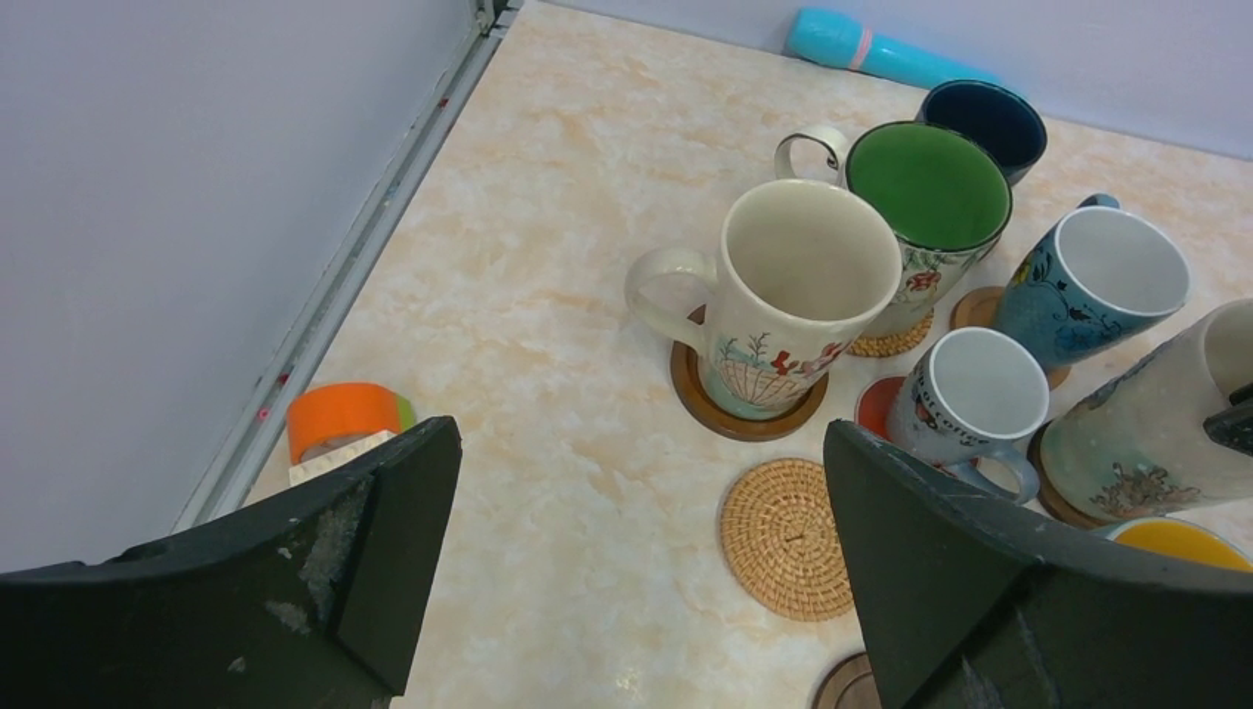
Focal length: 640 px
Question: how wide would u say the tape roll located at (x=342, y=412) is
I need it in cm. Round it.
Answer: 4 centimeters

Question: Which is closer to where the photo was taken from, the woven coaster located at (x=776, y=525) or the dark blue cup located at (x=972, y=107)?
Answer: the woven coaster

